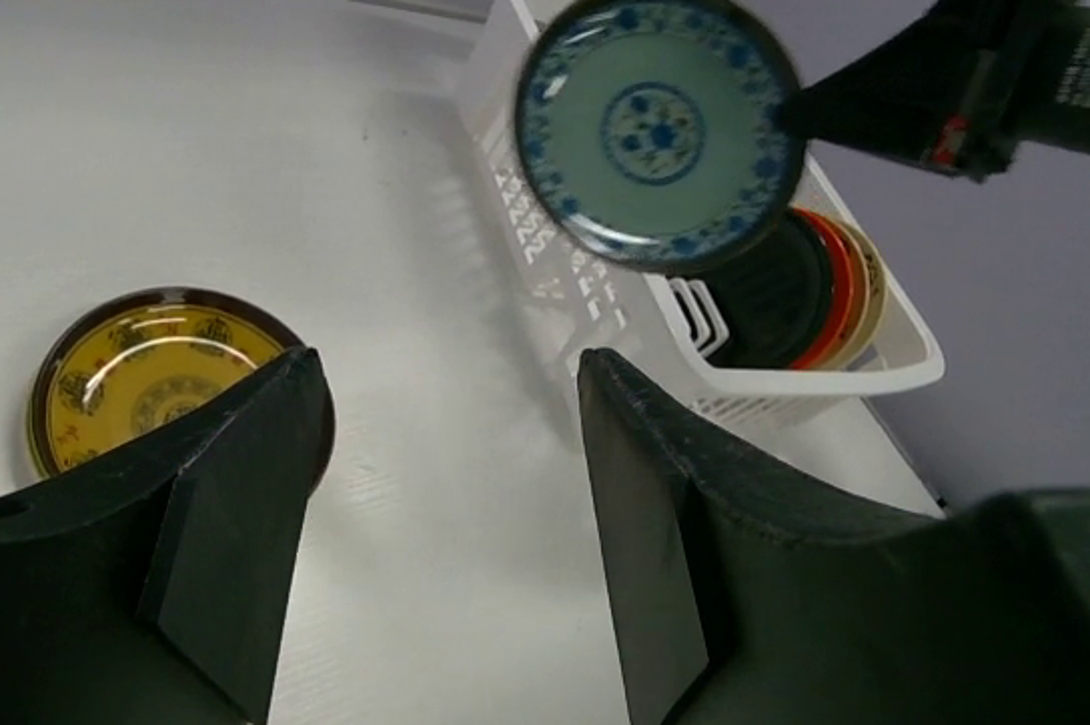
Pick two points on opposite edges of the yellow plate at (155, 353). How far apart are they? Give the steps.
Actual span ≈ 13.1 cm
Edges: (28, 417), (250, 306)
Apparent span = sqrt((250 - 28)^2 + (417 - 306)^2) = 248 px
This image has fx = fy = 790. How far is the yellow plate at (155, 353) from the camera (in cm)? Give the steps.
Depth = focal length * actual span / apparent span = 790 * 13.1 / 248 = 41.7 cm
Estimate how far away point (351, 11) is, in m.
0.762
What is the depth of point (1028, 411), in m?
0.741
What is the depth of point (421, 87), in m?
0.739
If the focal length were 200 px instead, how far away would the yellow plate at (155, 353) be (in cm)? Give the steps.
Depth = focal length * actual span / apparent span = 200 * 13.1 / 248 = 10.6 cm
